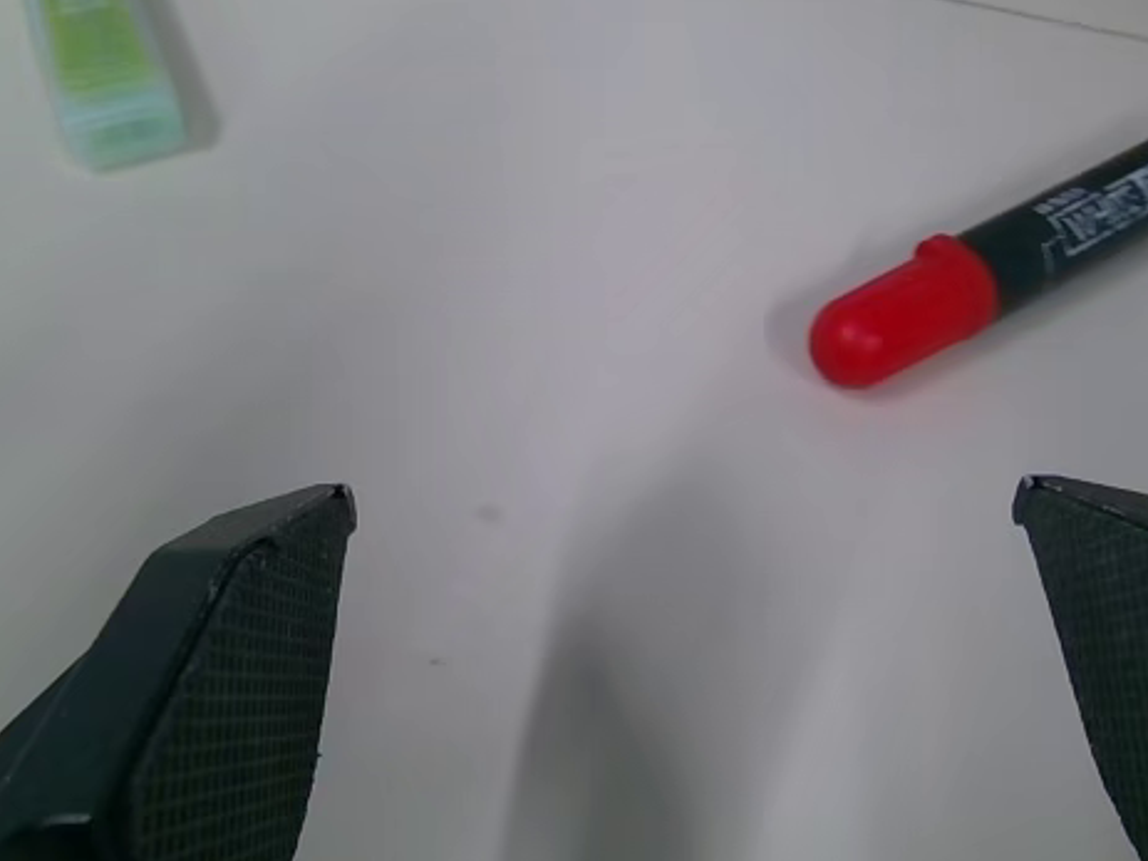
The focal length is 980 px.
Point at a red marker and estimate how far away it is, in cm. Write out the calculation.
Position in the image: (970, 279)
Opposite edges: (1028, 204), (1065, 277)
Apparent span = √((1065 − 1028)² + (277 − 204)²) = 82 px
Actual span ≈ 1.5 cm
Depth = focal length × actual span ÷ apparent span = 980 × 1.5 ÷ 82 = 17.9 cm
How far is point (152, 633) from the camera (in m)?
0.07
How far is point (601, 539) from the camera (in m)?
0.15
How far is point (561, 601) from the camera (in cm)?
14.7
